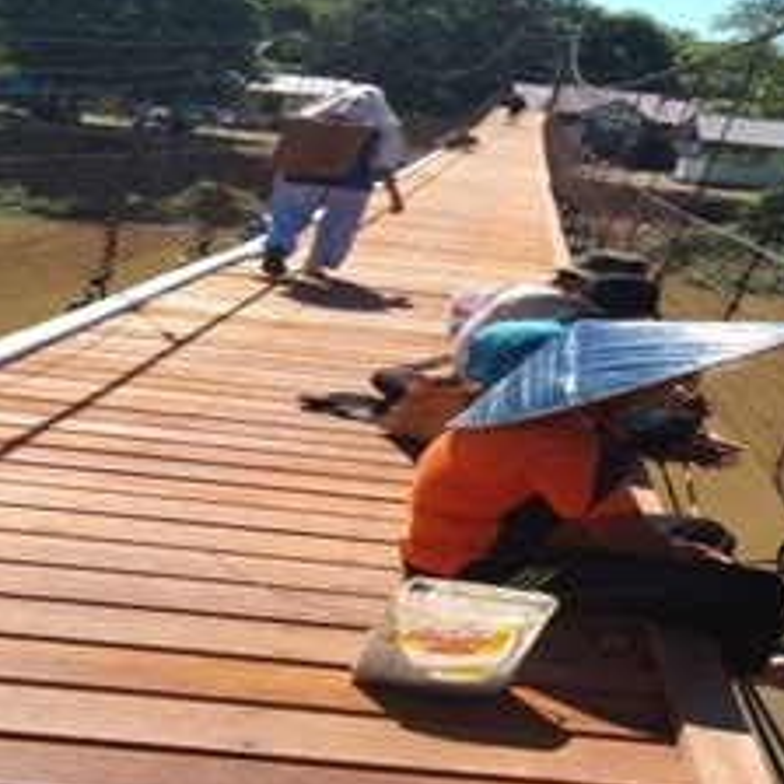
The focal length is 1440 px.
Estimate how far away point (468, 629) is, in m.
2.086
